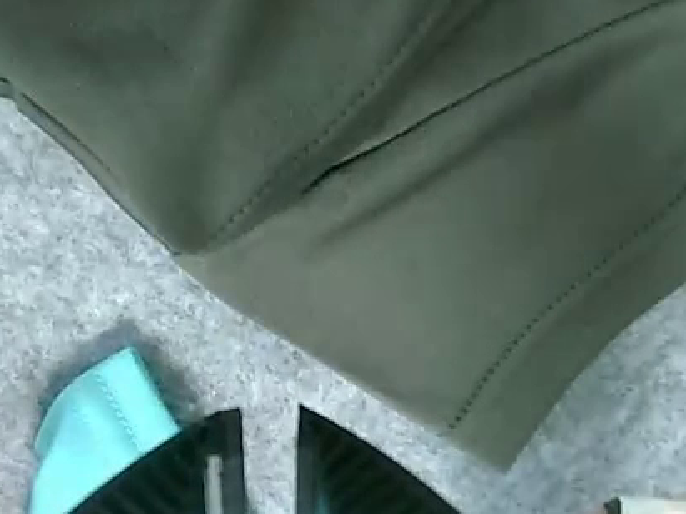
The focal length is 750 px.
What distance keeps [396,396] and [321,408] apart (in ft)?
0.07

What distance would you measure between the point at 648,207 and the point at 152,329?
0.408 ft

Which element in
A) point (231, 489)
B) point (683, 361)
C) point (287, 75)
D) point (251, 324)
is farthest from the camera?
point (683, 361)

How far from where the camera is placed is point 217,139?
0.17 meters

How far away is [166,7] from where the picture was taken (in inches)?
5.97

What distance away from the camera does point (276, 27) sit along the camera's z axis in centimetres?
15.7

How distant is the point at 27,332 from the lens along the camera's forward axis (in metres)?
0.18

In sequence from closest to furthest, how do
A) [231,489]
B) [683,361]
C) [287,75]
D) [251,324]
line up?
[231,489]
[287,75]
[251,324]
[683,361]

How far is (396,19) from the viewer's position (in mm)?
161

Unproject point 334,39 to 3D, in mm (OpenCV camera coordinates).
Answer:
(-2, -45, 160)

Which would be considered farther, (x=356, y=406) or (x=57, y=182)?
(x=356, y=406)

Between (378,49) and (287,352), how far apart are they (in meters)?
0.08

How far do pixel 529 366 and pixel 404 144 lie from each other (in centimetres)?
7.2

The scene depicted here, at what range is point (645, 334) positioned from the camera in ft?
0.69

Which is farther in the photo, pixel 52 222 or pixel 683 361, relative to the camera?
pixel 683 361

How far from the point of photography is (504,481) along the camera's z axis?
0.718ft

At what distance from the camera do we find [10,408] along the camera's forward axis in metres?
0.18

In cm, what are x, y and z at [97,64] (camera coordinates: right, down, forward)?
(-5.0, -3.9, 15.3)

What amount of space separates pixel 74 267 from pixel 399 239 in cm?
7.7

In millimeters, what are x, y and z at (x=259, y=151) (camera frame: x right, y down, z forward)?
(-19, -23, 168)

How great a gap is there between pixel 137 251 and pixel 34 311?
1.16 inches

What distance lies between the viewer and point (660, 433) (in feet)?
0.72
